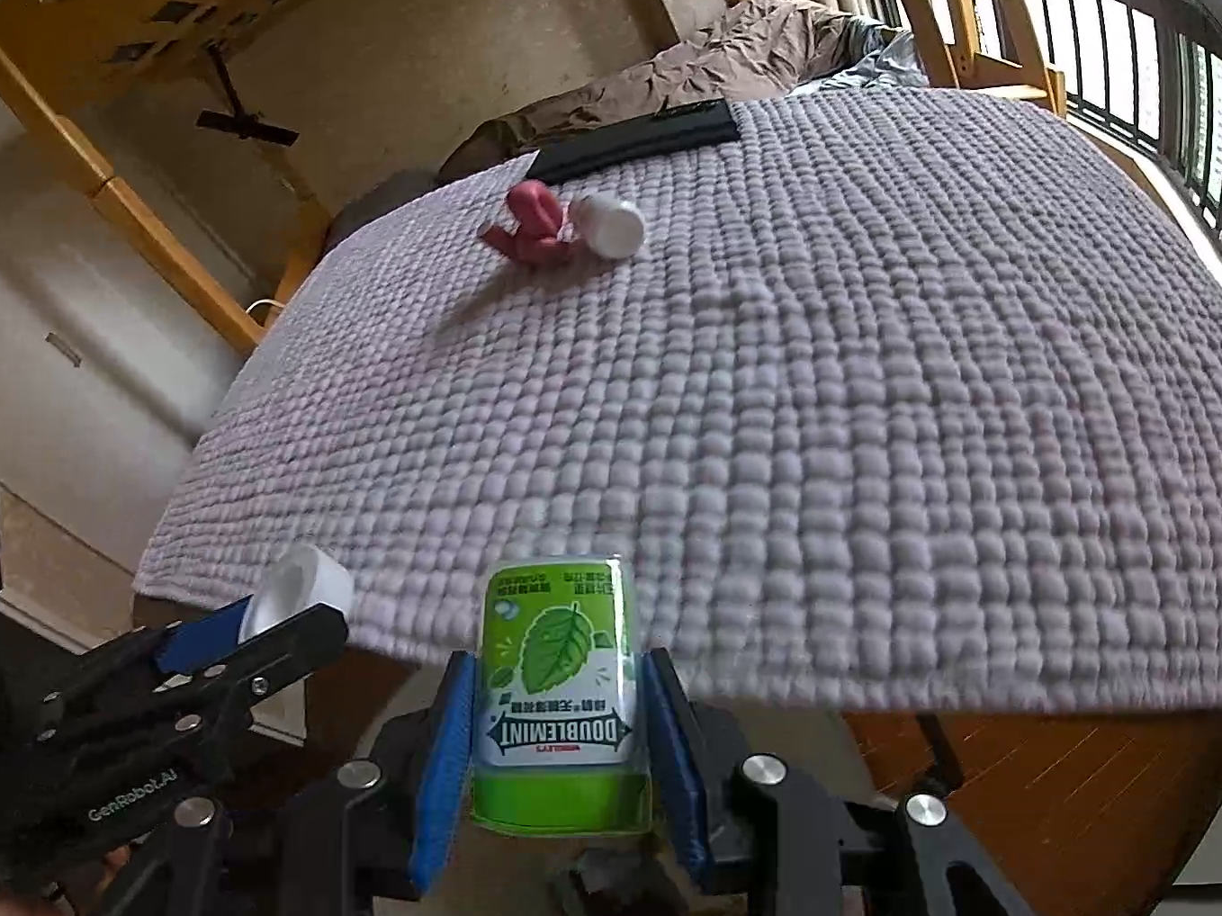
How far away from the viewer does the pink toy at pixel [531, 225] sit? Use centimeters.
26.0 centimeters.
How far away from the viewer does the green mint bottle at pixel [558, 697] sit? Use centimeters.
10.6 centimeters.
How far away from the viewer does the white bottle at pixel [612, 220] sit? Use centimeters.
24.2 centimeters.
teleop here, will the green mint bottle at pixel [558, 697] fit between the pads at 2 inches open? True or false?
True.
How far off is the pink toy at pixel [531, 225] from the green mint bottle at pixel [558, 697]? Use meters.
0.250 meters.
